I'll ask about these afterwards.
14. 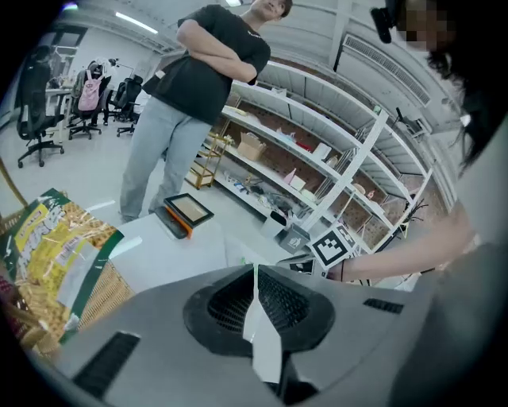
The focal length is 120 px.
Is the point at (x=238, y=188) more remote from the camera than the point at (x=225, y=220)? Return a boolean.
true
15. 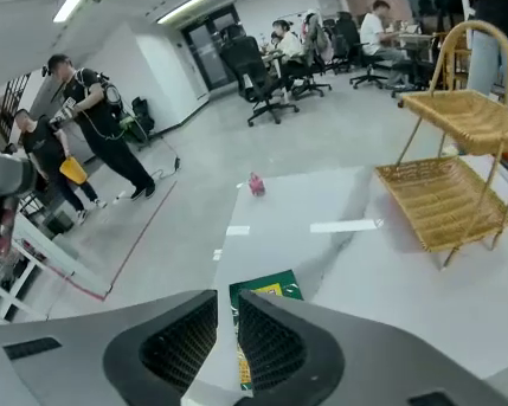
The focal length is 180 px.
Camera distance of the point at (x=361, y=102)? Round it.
about 6 ft
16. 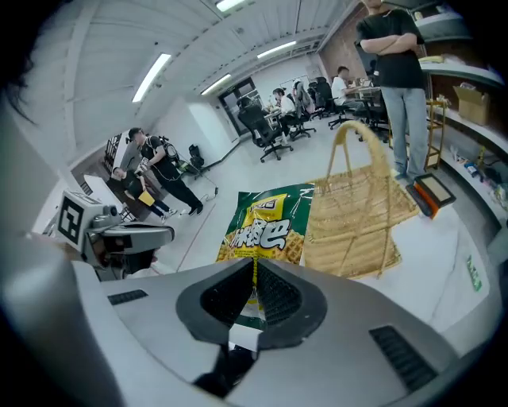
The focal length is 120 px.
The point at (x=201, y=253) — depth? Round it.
about 4 ft
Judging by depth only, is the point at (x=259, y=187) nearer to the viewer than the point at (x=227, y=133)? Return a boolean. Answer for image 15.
true
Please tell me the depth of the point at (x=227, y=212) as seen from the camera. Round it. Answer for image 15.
about 4 ft
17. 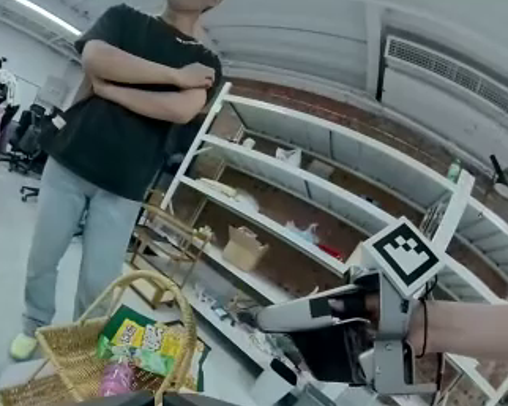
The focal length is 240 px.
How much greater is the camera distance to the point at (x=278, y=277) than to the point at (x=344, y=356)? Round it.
about 7 ft
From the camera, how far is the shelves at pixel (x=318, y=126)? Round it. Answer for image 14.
about 4 ft
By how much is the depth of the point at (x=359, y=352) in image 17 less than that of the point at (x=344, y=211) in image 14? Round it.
5 ft
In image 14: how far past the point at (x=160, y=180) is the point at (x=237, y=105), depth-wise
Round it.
about 2 ft
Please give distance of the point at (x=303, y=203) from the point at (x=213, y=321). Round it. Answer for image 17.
about 4 ft
